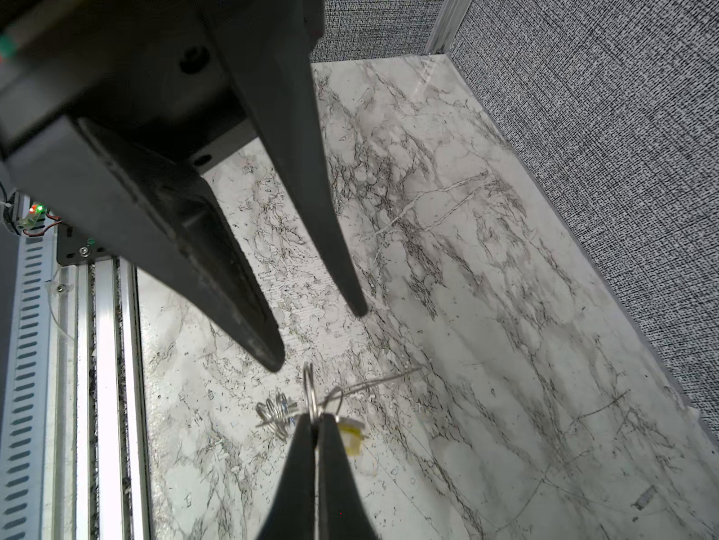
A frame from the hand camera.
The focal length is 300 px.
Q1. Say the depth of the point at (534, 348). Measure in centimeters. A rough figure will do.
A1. 48 centimeters

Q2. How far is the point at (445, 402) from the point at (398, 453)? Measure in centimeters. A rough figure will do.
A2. 9 centimeters

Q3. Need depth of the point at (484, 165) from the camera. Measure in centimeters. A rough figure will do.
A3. 62 centimeters

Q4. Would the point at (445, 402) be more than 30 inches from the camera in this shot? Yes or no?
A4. No

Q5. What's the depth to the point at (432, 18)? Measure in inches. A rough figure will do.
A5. 29 inches

